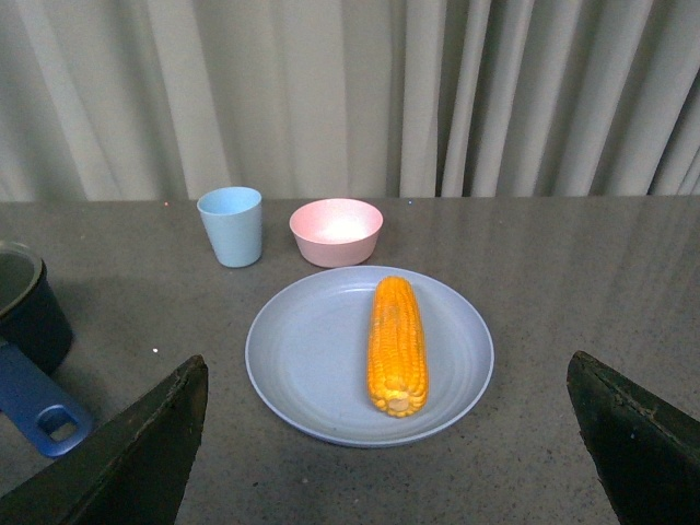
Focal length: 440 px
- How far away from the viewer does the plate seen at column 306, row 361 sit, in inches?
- The depth is 16.0 inches.
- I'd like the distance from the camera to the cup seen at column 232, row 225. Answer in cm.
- Looks like 50.5 centimetres.
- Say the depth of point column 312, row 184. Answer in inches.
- Estimated at 27.9 inches.
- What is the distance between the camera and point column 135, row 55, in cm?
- I'd estimate 61.1 centimetres.
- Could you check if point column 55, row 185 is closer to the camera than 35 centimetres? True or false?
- false
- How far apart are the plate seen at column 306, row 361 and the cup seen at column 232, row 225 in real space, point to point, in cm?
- Around 19.4 centimetres, point to point.
